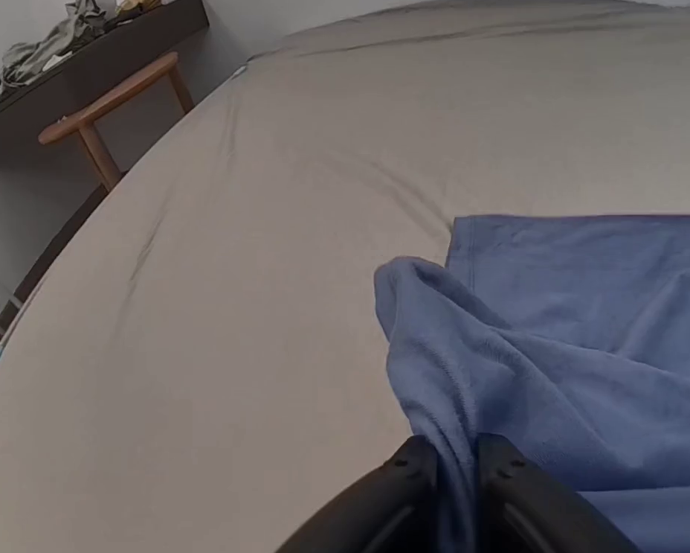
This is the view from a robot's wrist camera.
In this image, the depth of the surface at x=139, y=109 is roughly 157.7cm.
The distance of the surface at x=472, y=146 from the surface at x=192, y=162 is about 45.9cm.
The photo places the surface at x=535, y=178 at a depth of 39.9cm.
Relative to the camera, the surface at x=472, y=146 is deeper than the surface at x=139, y=454 by 15.2cm.
The surface at x=535, y=330 sits 25.8cm from the camera.
The z-distance from the camera to the surface at x=192, y=162 is 67.7cm.
